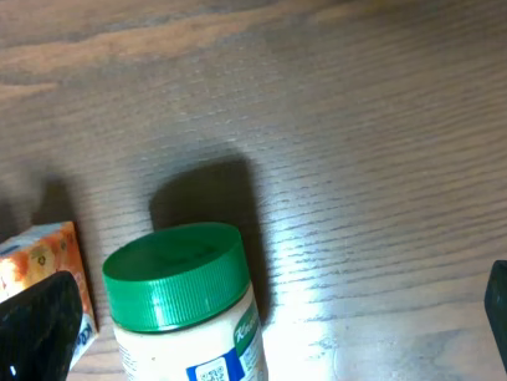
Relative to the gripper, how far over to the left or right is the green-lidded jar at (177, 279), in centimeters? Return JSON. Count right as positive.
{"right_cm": -3.9}
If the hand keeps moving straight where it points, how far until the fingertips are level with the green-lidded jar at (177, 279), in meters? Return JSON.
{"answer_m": 0.052}
